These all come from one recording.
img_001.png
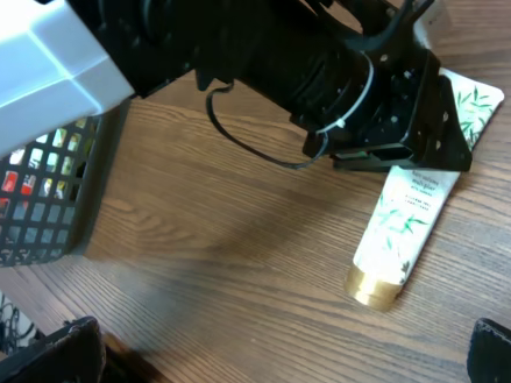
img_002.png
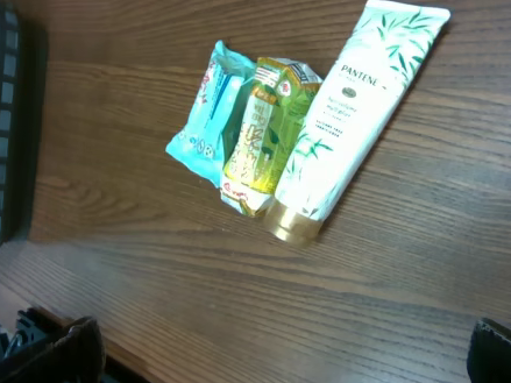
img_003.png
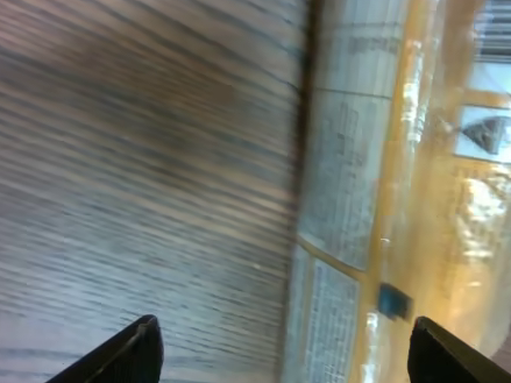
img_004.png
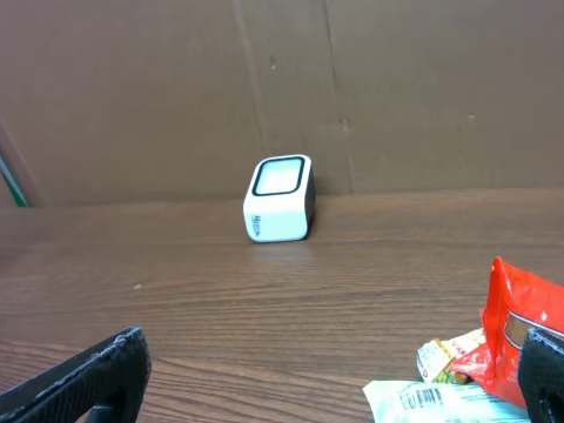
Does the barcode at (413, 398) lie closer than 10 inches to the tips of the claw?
yes
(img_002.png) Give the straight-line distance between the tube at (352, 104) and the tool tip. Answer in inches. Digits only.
9.3
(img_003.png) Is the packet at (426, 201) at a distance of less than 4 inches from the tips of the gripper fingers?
yes
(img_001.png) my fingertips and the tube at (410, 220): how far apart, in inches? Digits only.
10.1
